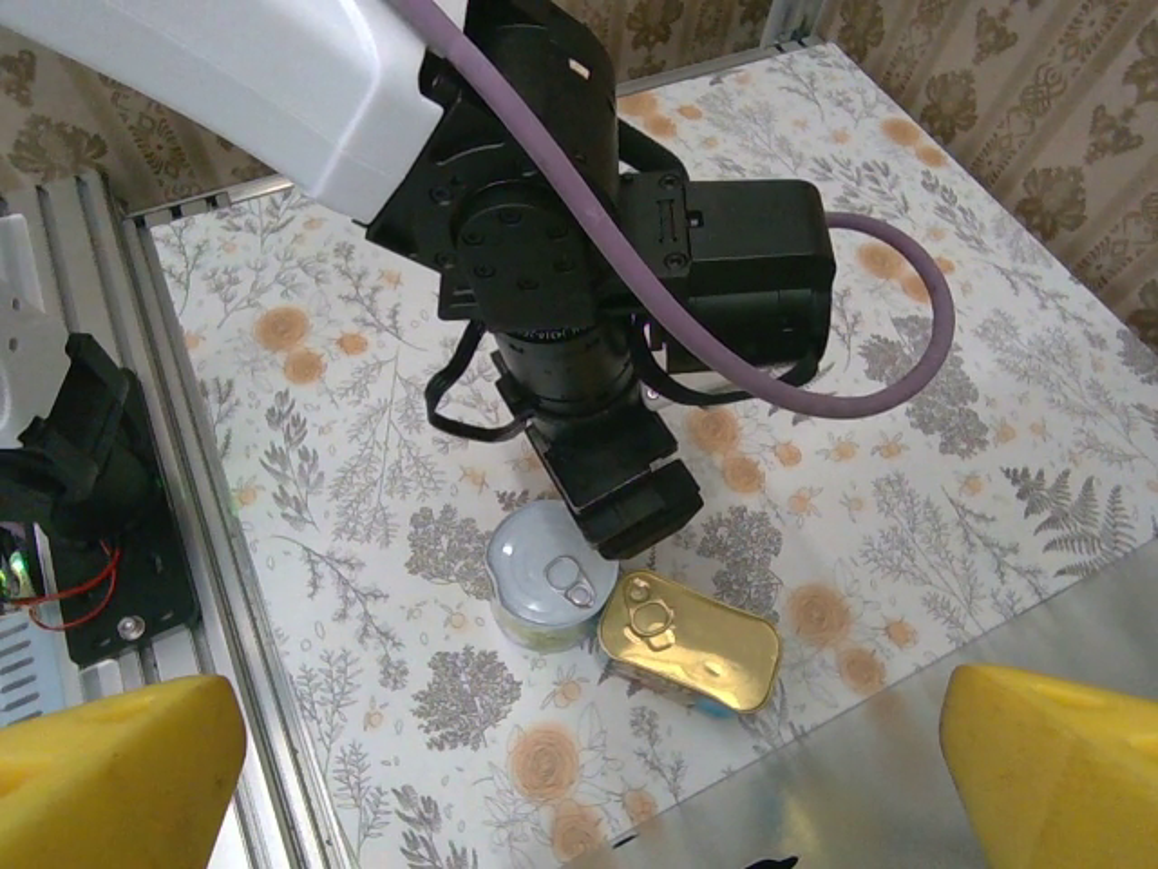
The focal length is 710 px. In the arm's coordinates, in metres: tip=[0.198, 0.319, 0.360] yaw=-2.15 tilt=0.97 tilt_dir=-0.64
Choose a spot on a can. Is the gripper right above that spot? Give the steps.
Can: pixel (697, 650)
Where the gripper would land: (537, 810)
Error right in the image: about 0.086 m
Error up in the image: about 0.077 m
Image right, in the arm's axes = (cos(yaw), sin(yaw)) = (cos(-2.15), sin(-2.15)) = (-0.547, -0.837)
Image up, in the arm's axes = (-sin(yaw), cos(yaw)) = (0.837, -0.547)
Move = error right * image right + error up * image up = 0.086 * (-0.547, -0.837) + 0.077 * (0.837, -0.547) = (0.017, -0.114) m
New position = tip + move = (0.198, 0.319) + (0.017, -0.114) = (0.215, 0.205) m
Distance to move = sqrt(0.017^2 + (-0.114)^2) = 0.115 m
Lined up (within 0.02 m)? 0.115 >= 0.02, so no
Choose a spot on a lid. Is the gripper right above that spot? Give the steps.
Lid: pixel (552, 580)
Where the gripper would land: (537, 810)
Error right in the image: about 0.005 m
Error up in the image: about 0.112 m
Image right, in the arm's axes = (cos(yaw), sin(yaw)) = (cos(-2.15), sin(-2.15)) = (-0.547, -0.837)
Image up, in the arm's axes = (-sin(yaw), cos(yaw)) = (0.837, -0.547)
Move = error right * image right + error up * image up = 0.005 * (-0.547, -0.837) + 0.112 * (0.837, -0.547) = (0.091, -0.065) m
New position = tip + move = (0.198, 0.319) + (0.091, -0.065) = (0.289, 0.254) m
Distance to move = sqrt(0.091^2 + (-0.065)^2) = 0.112 m
Lined up (within 0.02 m)? 0.112 >= 0.02, so no
